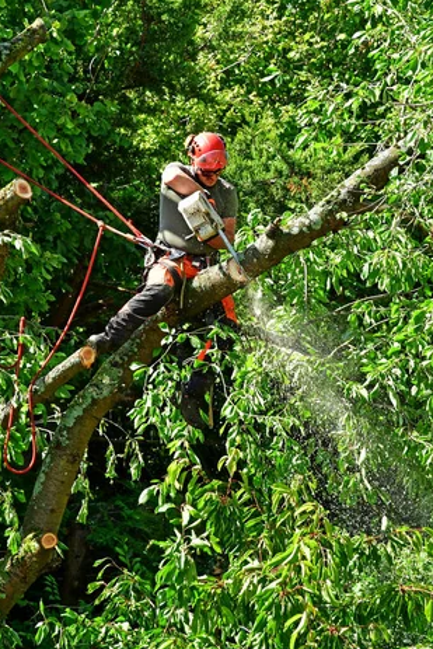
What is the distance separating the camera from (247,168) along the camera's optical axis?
2011 cm

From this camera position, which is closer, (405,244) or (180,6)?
(405,244)

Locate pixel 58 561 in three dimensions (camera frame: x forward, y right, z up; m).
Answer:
(11.09, -0.79, -1.18)

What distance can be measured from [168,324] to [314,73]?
14.4 metres

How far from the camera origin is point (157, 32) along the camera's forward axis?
68.9 ft

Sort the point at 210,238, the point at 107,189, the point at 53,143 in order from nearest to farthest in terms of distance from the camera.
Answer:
the point at 210,238 → the point at 53,143 → the point at 107,189

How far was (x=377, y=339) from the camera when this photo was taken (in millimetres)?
11819

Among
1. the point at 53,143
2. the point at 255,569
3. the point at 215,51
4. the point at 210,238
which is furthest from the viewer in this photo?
the point at 215,51

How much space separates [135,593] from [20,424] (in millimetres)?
2393

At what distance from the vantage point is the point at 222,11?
999 inches

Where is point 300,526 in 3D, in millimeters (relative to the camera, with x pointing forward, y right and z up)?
(8384, 317, -761)

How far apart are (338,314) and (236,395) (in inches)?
237

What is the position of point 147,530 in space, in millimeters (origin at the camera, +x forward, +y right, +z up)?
(17586, -543, -1629)

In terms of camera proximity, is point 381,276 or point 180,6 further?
point 180,6

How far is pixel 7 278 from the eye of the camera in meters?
12.0

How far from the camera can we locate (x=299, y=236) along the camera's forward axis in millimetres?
9346

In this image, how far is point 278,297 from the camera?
16.0 meters

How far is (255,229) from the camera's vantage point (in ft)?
36.1

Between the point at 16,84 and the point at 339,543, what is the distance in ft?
24.0

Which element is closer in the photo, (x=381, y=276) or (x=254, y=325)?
(x=381, y=276)

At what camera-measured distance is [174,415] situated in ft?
30.5

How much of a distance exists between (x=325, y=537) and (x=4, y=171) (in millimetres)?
7889

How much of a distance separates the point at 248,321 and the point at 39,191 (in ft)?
12.1
